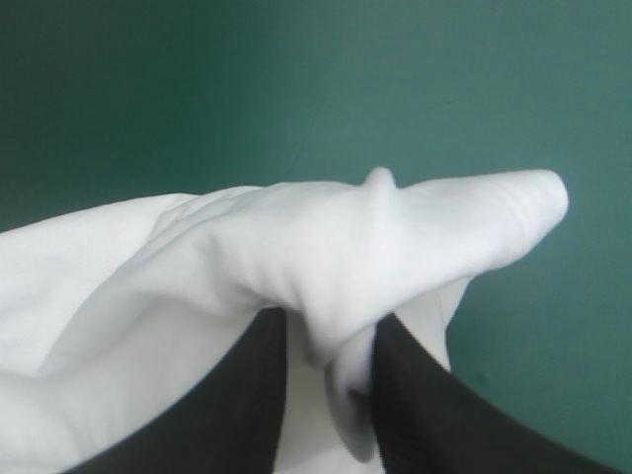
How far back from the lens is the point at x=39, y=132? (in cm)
20.2 centimeters.
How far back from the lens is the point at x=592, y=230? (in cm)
18.2 centimeters.
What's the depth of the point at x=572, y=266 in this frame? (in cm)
18.2 centimeters.
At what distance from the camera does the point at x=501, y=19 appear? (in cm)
18.8 centimeters.
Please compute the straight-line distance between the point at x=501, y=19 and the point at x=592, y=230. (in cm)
8.7 centimeters.
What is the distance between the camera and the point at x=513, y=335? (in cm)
18.3 centimeters.
